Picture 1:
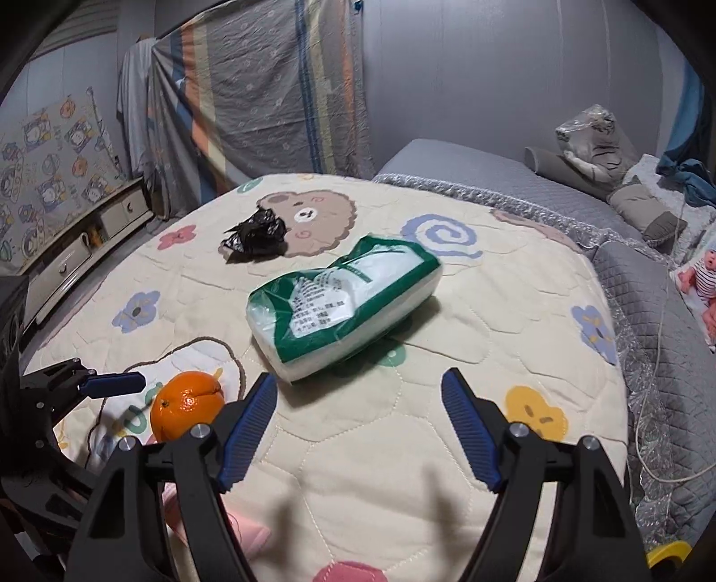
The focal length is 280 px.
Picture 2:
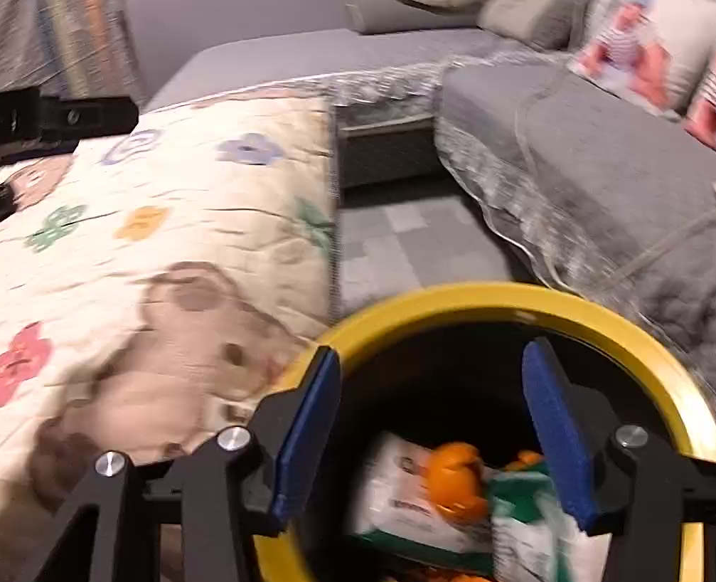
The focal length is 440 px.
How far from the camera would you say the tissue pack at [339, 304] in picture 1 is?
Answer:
About 193 millimeters
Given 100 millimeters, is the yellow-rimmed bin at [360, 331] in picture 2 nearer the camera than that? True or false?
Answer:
False
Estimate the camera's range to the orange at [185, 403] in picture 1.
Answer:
About 149 millimeters
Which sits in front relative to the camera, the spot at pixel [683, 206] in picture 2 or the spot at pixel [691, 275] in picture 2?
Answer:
The spot at pixel [691, 275] in picture 2
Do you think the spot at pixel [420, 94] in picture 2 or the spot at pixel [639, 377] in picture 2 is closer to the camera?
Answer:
The spot at pixel [639, 377] in picture 2
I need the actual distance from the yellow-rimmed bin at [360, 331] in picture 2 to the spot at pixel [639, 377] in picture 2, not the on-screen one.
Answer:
About 188 millimeters
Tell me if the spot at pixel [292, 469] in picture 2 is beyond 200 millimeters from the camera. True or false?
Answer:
False
